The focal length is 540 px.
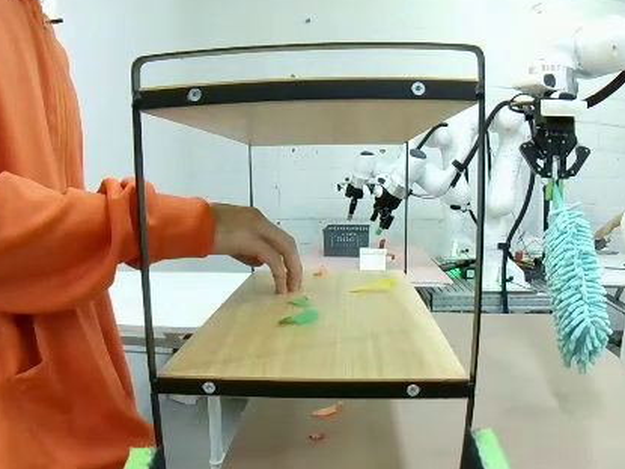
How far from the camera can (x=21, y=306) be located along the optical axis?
0.373m

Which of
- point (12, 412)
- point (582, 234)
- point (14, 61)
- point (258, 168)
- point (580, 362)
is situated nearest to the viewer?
point (12, 412)

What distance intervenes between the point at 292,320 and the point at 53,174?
0.283 metres

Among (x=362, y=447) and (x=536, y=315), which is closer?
(x=362, y=447)

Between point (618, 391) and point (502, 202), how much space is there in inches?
51.42

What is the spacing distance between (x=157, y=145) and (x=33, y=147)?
8.642 ft

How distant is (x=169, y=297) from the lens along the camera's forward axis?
127.4 centimetres

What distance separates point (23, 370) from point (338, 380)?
280mm

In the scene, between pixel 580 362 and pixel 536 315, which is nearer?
pixel 580 362

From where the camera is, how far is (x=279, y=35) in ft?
11.596

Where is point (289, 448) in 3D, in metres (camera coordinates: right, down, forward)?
(-0.023, 0.225, 0.543)

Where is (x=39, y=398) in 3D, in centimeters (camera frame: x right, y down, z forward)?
(-24.0, 14.0, 42.0)

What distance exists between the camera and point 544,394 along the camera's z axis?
2.207 feet

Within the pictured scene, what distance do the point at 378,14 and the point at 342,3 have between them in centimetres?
25.3

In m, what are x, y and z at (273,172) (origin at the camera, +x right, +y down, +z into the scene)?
(-0.257, -0.415, 3.601)

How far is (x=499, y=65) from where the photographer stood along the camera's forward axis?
138.97 inches

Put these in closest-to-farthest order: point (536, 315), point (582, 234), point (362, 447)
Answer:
point (362, 447) → point (582, 234) → point (536, 315)

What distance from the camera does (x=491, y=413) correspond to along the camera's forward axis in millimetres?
618

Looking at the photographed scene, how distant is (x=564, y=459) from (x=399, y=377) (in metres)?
0.314

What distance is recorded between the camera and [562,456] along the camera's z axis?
505 mm

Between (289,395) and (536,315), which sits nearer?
(289,395)

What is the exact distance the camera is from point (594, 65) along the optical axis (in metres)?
0.816

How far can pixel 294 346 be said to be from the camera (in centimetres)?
38.5
